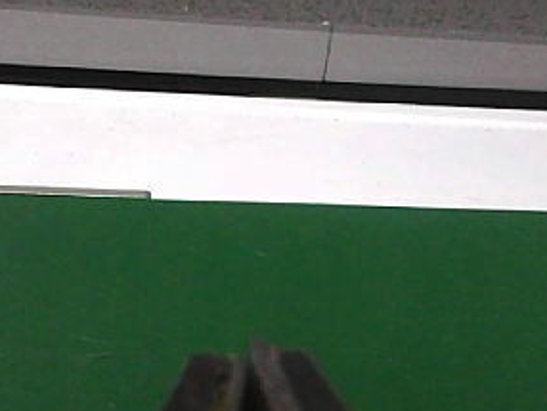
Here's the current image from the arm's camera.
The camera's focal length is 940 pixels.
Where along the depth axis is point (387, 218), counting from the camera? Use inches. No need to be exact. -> 17
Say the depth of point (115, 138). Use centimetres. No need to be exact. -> 56
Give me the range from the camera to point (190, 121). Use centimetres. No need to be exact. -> 58
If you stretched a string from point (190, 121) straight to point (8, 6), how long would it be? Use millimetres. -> 128
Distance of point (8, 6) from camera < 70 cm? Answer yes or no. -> yes
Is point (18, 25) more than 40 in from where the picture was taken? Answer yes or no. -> no
